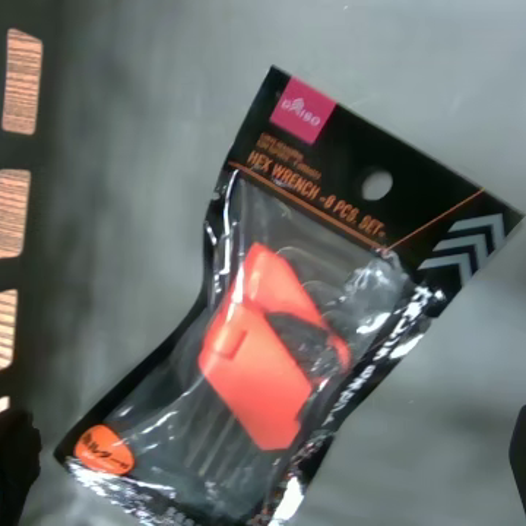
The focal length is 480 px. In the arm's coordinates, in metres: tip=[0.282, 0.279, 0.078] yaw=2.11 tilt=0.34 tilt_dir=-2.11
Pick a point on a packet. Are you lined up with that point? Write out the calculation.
Packet: at (341, 262)
Where the gripper would land: (299, 352)
Gap right in the picture ≈ 0.011 m
Gap up in the picture ≈ 0.027 m
Picture right, in the arm's axes = (cos(yaw), sin(yaw)) = (cos(2.11), sin(2.11)) = (-0.513, 0.858)
Picture up, in the arm's axes = (-sin(yaw), cos(yaw)) = (-0.858, -0.513)
Move = gap right × picture right + gap up × picture up = 0.011 × (-0.513, 0.858) + 0.027 × (-0.858, -0.513) = (-0.029, -0.004) m
New position = tip + move = (0.282, 0.279) + (-0.029, -0.004) = (0.253, 0.275) m
Length of the move = √((-0.029)² + (-0.004)²) = 0.029 m
Lined up (within 0.02 m)? 0.029 ≥ 0.02, so no
